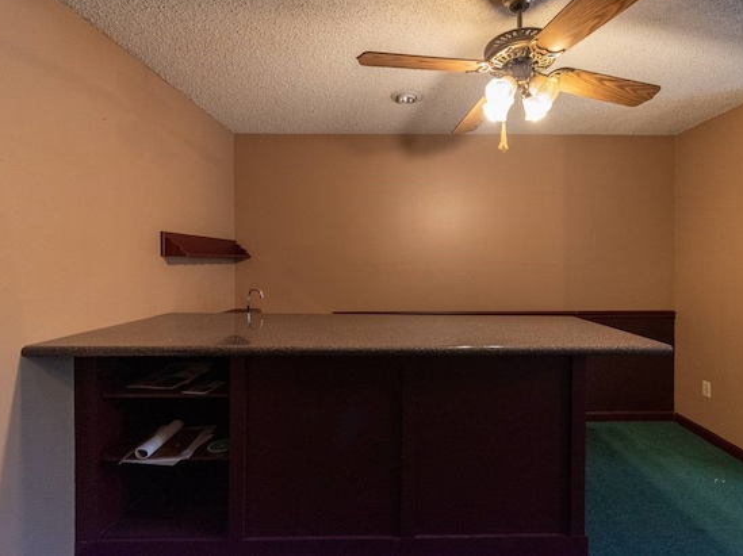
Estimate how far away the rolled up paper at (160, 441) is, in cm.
166.1
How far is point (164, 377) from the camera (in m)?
1.749
